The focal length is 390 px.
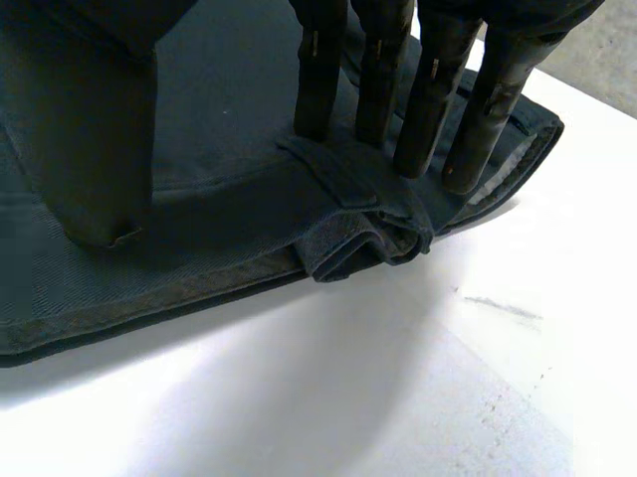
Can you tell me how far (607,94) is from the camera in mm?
533

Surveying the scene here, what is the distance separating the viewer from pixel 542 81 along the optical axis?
0.524m

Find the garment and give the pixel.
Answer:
[219,199]

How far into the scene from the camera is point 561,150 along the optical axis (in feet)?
1.119

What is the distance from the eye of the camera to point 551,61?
564 millimetres

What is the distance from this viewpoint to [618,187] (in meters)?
0.315

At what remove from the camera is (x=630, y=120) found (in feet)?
1.596

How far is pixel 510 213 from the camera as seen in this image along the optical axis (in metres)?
0.243

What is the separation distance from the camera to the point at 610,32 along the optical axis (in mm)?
509
